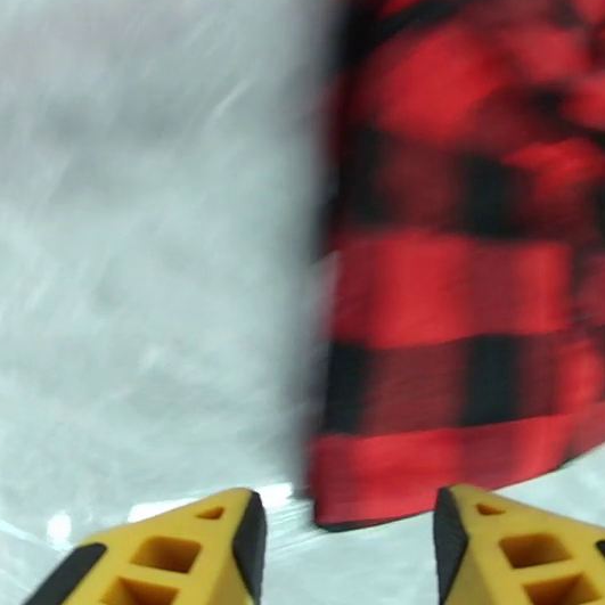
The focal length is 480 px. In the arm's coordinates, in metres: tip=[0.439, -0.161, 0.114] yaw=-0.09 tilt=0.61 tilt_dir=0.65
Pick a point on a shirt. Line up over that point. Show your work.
Shirt: at (490, 254)
Going straight down, the gripper lands at: (232, 373)
Gap right in the picture ≈ 0.098 m
Gap up in the picture ≈ 0.047 m
Picture right, in the arm's axes = (cos(yaw), sin(yaw)) = (cos(-0.09), sin(-0.09)) = (0.996, -0.090)
Picture up, in the arm's axes = (-sin(yaw), cos(yaw)) = (0.090, 0.996)
Move = gap right × picture right + gap up × picture up = 0.098 × (0.996, -0.090) + 0.047 × (0.090, 0.996) = (0.102, 0.038) m
New position = tip + move = (0.439, -0.161) + (0.102, 0.038) = (0.541, -0.123) m
Length of the move = √(0.102² + 0.038²) = 0.109 m
Lined up before the move (within 0.02 m)? 0.109 ≥ 0.02, so no
